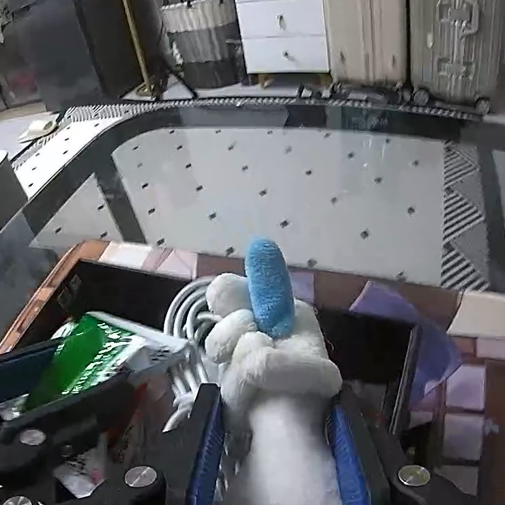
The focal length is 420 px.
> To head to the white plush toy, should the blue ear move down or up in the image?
down
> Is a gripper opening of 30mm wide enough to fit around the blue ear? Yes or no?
Yes
